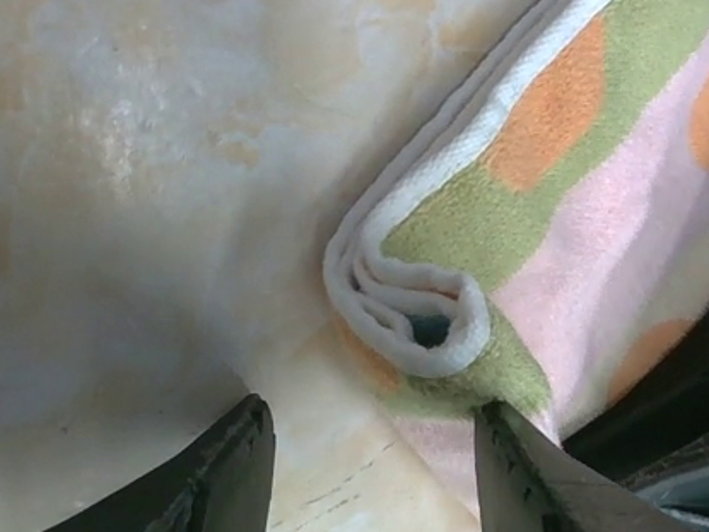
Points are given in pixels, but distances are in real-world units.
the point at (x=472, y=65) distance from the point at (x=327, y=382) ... 74 millimetres
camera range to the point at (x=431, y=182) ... 145 millimetres
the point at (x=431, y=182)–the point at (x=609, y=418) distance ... 109 millimetres
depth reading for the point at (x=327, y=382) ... 160 millimetres
